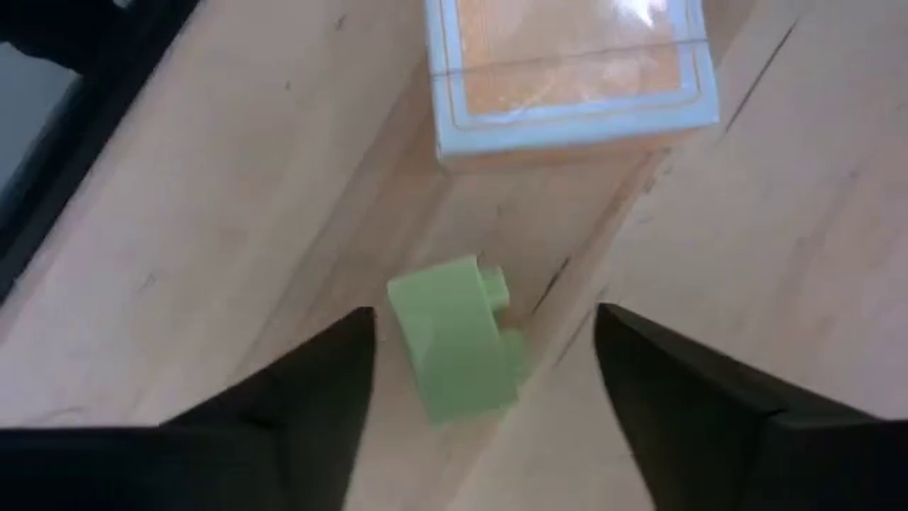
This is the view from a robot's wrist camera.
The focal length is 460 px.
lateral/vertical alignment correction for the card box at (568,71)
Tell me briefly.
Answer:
17mm right and 57mm up, roughly.
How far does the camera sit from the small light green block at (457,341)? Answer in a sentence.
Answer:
That's 96mm.
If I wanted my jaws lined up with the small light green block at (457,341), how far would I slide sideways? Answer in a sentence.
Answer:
It comes to 9mm left.
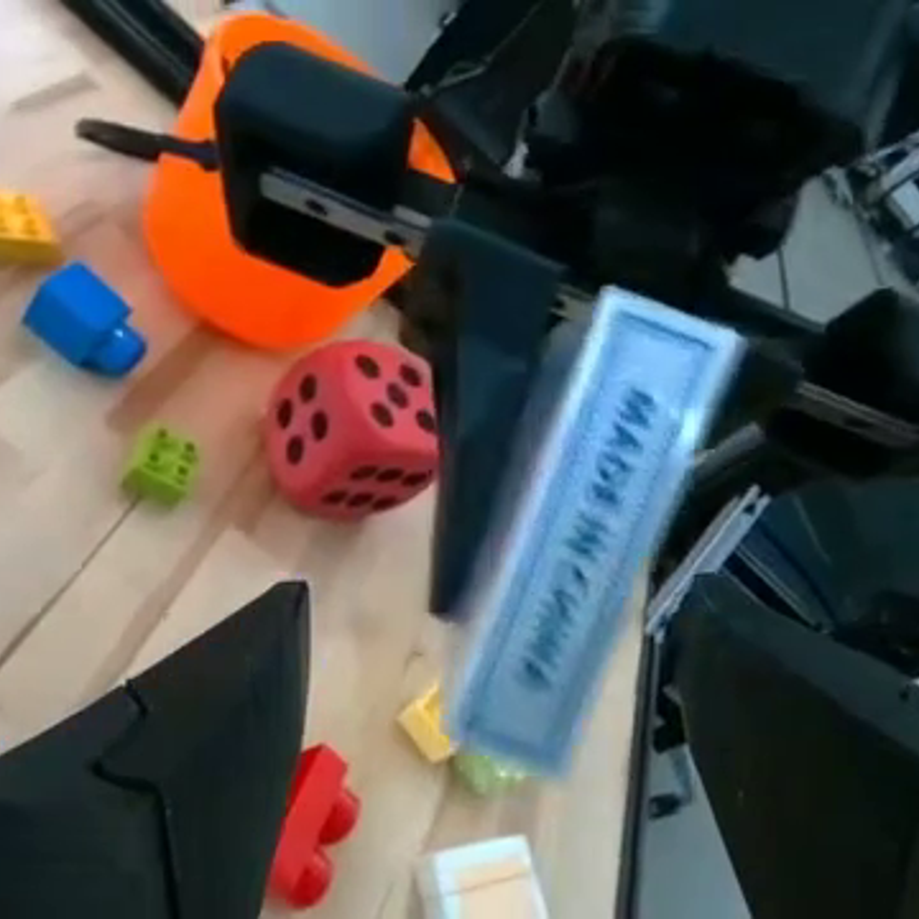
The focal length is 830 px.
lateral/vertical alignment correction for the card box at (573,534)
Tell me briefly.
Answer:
11mm right and 8mm up, roughly.
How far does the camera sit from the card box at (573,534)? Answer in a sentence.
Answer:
That's 112mm.
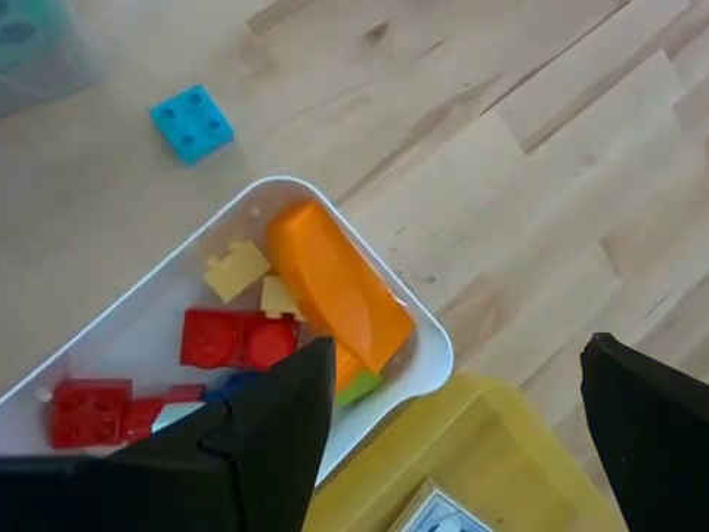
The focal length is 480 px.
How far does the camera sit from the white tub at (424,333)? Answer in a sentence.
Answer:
That's 268mm.
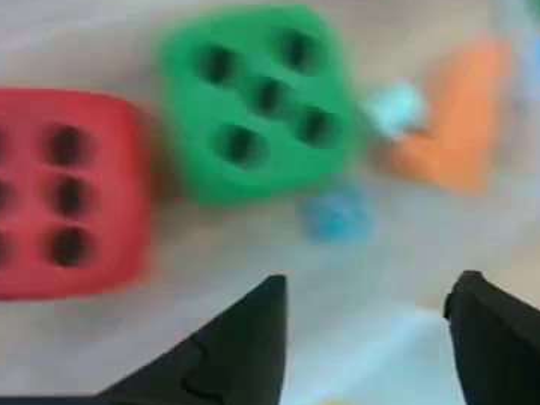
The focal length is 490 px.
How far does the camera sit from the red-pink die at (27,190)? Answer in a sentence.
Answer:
That's 176mm.
